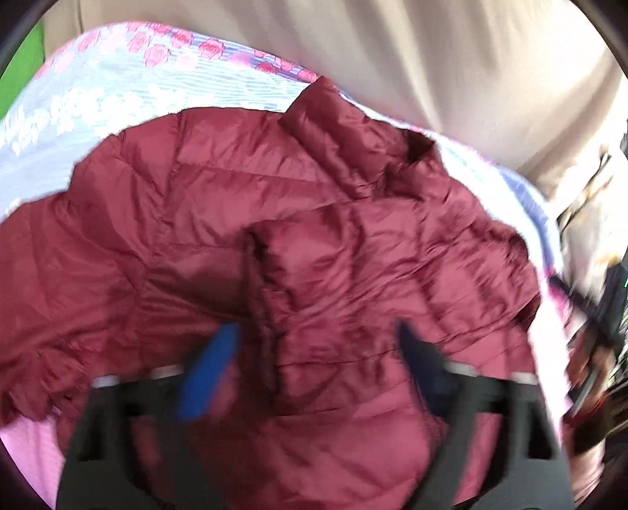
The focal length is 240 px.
distance to point column 507, row 352 minus distance to point column 180, row 138: 5.1 cm
point column 367, row 248 range from camera: 17.4 cm
point column 363, row 291 camera range: 16.6 cm
point column 131, row 180 distance from viewpoint: 11.9 cm
estimated 3D distance, point column 367, row 248 to point column 180, row 138: 16.0 cm
point column 363, row 291–point column 131, row 180 distance: 17.5 cm
depth at point column 277, row 283: 14.3 cm
point column 242, row 221 camera depth: 14.7 cm
